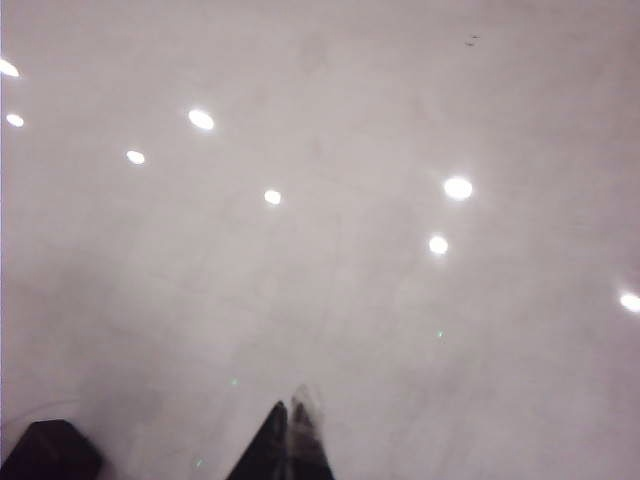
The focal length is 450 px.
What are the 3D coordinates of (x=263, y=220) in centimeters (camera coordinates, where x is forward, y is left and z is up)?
(29.6, 4.1, 1.2)

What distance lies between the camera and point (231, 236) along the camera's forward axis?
29.5 cm

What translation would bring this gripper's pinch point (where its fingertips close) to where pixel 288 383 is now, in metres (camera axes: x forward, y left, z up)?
(0.177, 0.013, -0.050)

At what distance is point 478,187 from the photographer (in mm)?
288

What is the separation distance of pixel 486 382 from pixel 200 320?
17.5 centimetres

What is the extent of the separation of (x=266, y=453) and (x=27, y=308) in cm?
27.9

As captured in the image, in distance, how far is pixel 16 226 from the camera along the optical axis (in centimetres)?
30.7

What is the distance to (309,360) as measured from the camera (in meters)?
0.274

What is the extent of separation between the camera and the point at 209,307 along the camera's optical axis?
11.27 inches

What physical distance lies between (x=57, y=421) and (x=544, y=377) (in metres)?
0.287

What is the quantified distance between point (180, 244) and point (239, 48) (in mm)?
147

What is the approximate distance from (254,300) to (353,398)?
8.4 cm

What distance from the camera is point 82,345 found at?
0.287m

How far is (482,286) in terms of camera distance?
274 millimetres

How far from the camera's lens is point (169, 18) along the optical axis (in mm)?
336

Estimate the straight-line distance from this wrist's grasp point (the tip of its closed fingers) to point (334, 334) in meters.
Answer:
0.182

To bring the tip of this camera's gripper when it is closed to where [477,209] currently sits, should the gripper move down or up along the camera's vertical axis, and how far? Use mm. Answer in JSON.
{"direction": "up", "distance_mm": 55}

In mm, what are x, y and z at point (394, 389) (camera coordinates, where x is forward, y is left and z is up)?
(266, -40, -88)

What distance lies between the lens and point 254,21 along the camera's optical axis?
13.02 inches

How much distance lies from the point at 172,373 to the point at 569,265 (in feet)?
0.813

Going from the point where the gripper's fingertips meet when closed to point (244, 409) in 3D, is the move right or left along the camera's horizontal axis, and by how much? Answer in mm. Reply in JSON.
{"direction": "left", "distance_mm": 40}

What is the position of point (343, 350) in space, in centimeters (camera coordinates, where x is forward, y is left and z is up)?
(27.3, -1.1, -6.7)
